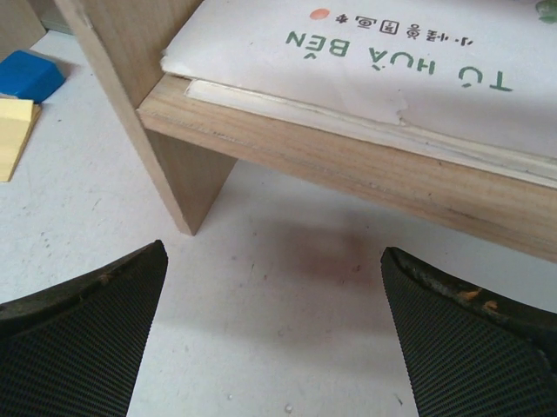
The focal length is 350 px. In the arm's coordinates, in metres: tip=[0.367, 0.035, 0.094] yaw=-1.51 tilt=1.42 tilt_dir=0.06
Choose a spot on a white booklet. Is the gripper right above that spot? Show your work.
White booklet: pixel (449, 80)
Where the gripper would land: (272, 306)
Gap right in the picture ≈ 0.063 m
Gap up in the picture ≈ 0.044 m
Picture right, in the arm's axes = (cos(yaw), sin(yaw)) = (cos(-1.51), sin(-1.51)) = (0.061, -0.998)
Picture up, in the arm's axes = (-sin(yaw), cos(yaw)) = (0.998, 0.061)
Move = gap right × picture right + gap up × picture up = 0.063 × (0.061, -0.998) + 0.044 × (0.998, 0.061) = (0.048, -0.060) m
Goal = tip + move = (0.367, 0.035) + (0.048, -0.060) = (0.415, -0.025) m
Distance to move = √(0.048² + (-0.060)²) = 0.077 m
Lined up (within 0.02 m)? 0.077 ≥ 0.02, so no
